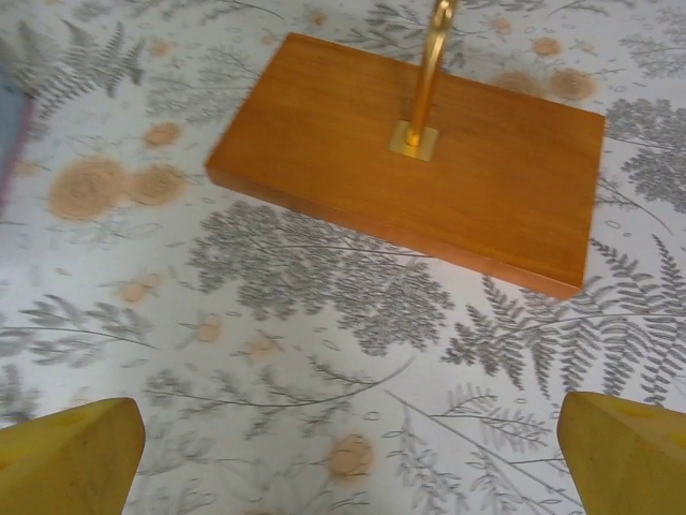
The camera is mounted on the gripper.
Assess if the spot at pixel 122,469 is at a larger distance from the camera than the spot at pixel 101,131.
No
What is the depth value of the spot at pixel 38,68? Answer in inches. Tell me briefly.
Roughly 11.5 inches.
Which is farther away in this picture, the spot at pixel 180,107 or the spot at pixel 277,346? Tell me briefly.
I think the spot at pixel 180,107.
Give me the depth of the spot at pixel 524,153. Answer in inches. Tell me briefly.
Depth: 9.5 inches.
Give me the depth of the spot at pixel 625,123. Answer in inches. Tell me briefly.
Around 10.8 inches.
